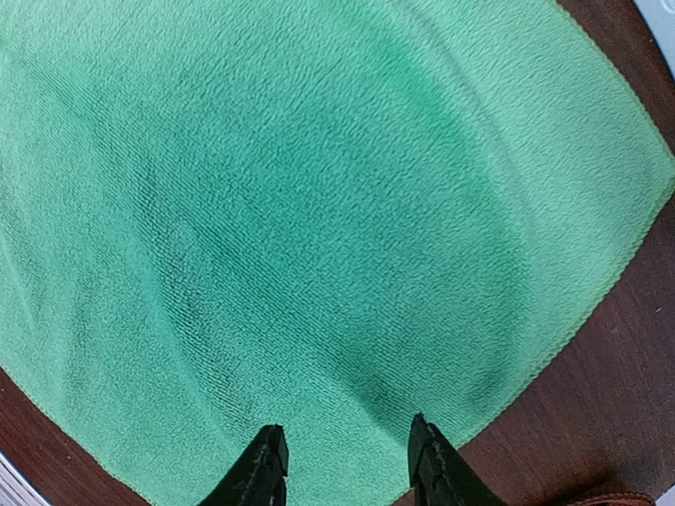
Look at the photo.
Prompt: What is the full left/right, up/down, forward/back move of the jaws toward the green towel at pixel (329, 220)? No need to be exact.
Response: Shift 0 in left, 2 in up and 2 in forward.

